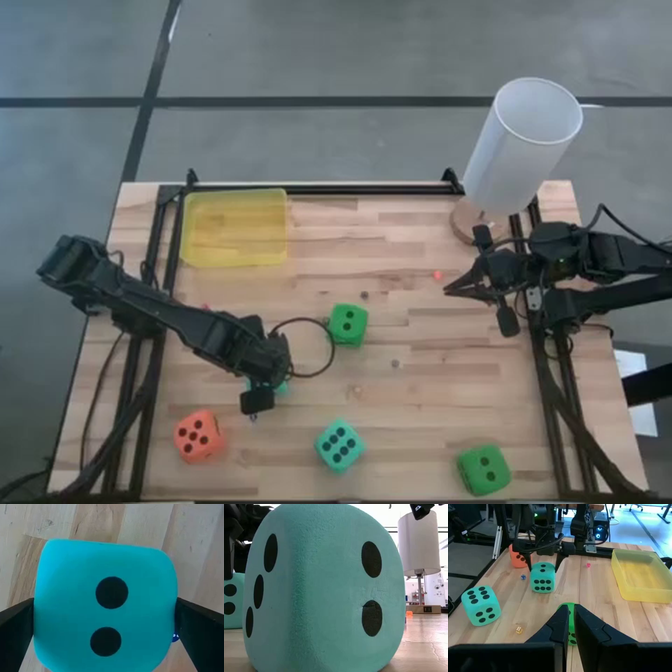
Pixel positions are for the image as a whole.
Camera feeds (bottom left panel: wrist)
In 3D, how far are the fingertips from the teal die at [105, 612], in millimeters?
15 millimeters

